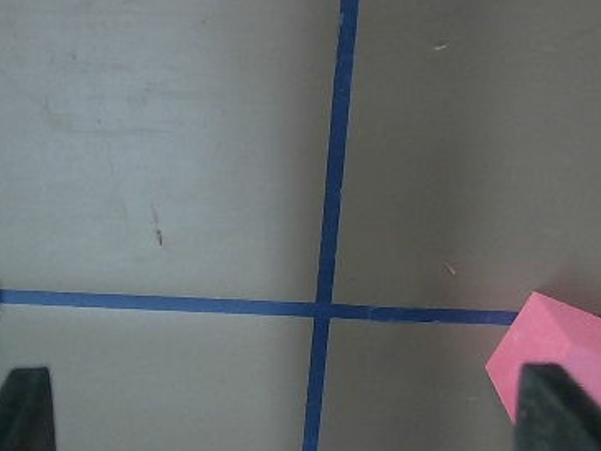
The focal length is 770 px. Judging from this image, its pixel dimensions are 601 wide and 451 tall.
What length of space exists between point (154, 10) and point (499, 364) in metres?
0.30

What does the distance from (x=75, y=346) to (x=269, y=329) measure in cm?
12.6

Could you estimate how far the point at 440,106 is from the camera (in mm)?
442

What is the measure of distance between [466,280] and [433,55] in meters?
0.14

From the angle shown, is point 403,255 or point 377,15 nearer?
point 377,15

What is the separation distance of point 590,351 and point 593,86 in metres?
0.14

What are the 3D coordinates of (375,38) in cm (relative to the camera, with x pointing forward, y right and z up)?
(42.5, 4.1, 10.2)

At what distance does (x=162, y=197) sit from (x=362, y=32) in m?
0.15

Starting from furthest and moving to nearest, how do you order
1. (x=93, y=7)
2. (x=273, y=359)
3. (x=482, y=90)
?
(x=273, y=359) > (x=482, y=90) > (x=93, y=7)

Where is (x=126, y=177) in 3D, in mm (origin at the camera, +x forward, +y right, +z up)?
(449, -103, 28)

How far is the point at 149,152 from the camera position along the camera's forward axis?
444 mm

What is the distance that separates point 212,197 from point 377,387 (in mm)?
167

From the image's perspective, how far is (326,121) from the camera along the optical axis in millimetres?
442

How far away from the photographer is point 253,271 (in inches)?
18.73

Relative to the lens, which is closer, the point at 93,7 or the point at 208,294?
the point at 93,7

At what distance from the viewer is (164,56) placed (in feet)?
1.39

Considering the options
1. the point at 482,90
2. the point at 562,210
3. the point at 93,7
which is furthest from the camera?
the point at 562,210

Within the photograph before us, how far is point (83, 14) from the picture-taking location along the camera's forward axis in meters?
0.41

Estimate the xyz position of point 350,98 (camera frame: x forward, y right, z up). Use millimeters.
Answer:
(438, 28, 72)

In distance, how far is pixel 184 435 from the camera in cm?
51.9

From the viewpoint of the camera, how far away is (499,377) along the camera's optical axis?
0.49 m

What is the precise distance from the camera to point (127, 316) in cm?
48.4

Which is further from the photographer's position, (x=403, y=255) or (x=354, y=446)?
(x=354, y=446)
